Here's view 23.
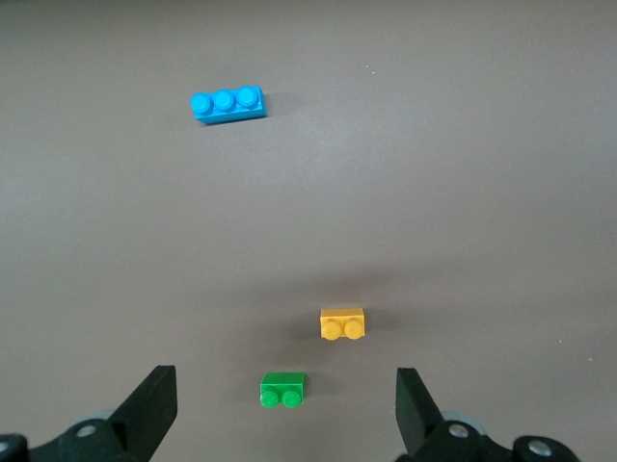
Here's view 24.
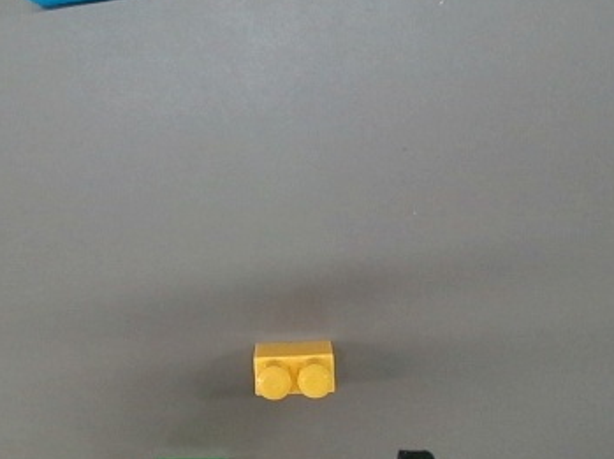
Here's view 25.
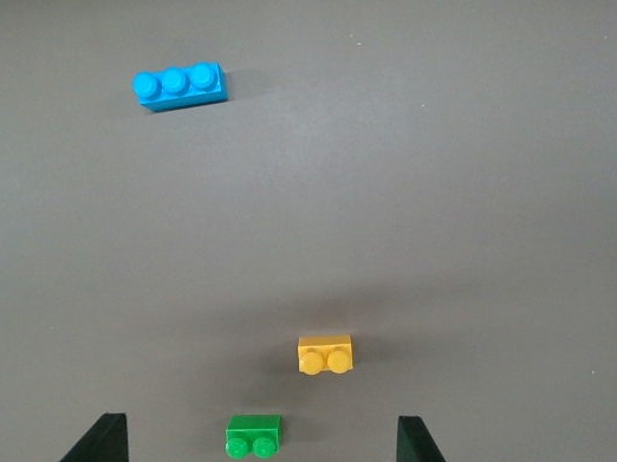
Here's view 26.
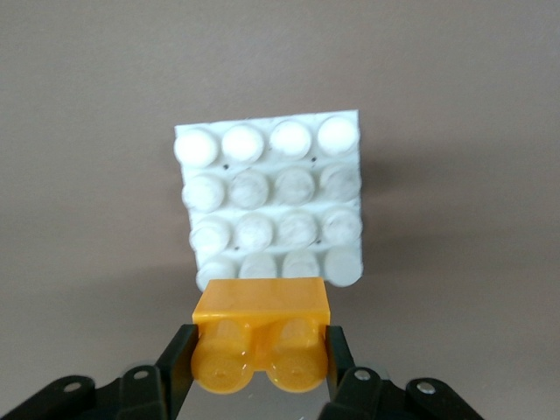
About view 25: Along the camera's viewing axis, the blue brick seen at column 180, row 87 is 491 mm out.
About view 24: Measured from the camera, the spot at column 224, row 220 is 554 mm away.
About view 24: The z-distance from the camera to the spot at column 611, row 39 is 548 mm.
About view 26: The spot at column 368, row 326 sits 292 mm from the camera.
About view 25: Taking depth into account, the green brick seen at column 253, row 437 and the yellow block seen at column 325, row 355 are 131 mm apart.
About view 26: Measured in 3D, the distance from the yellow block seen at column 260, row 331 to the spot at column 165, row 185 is 149 mm.
